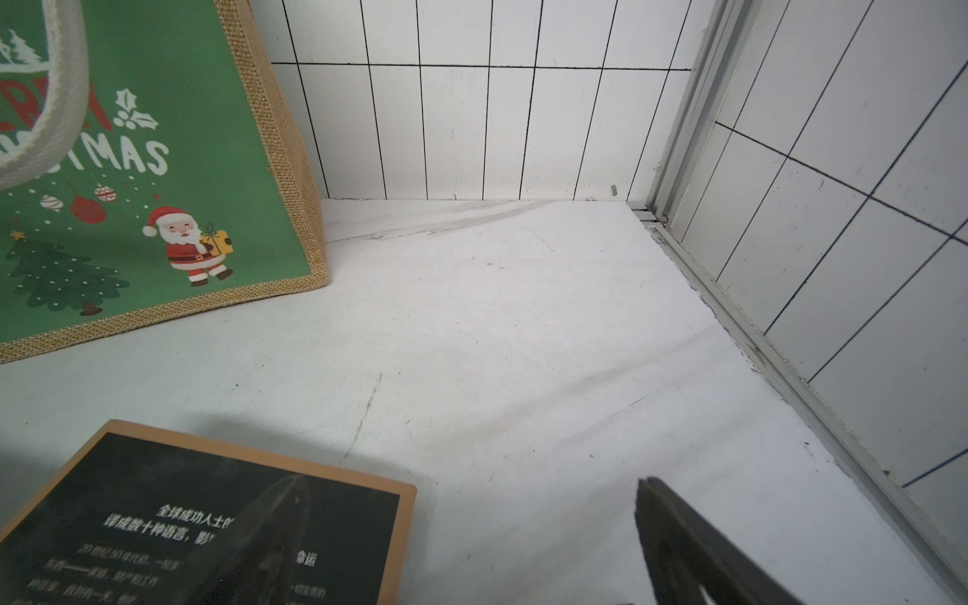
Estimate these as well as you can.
how much do we translate the arm in the plane normal to the approach direction to target the canvas bag at (186,165)
A: 8 inches to the right, 3 inches up
B: 8 inches to the left, 3 inches down
C: 8 inches to the right, 3 inches down
D: 8 inches to the left, 3 inches up
D

What's the distance from my viewpoint to the canvas bag at (186,165)?
A: 9 inches
B: 6 inches
C: 14 inches
D: 21 inches
A

